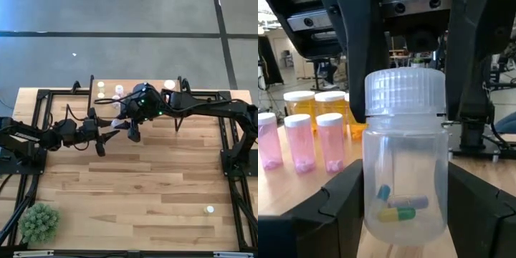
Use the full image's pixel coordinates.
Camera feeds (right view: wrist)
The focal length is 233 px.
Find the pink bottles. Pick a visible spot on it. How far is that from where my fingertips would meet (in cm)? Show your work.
Where the fingertips would meet: at (406, 171), depth ≈ 11.0 cm
Pink bottles: at (301, 140), depth ≈ 24.8 cm
Ahead = object depth − fingertip depth = 24.8 − 11.0 = 13.8 cm
Right of the fingertips ≈ -10.0 cm
Down from the fingertips ≈ -0.9 cm
Total distance = √(ahead² + right² + down²) = √(13.8² + (-10.0)² + (-0.9)²) = 17.1 cm
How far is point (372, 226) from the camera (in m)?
0.093
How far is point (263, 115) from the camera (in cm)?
26.3
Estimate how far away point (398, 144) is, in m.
0.089
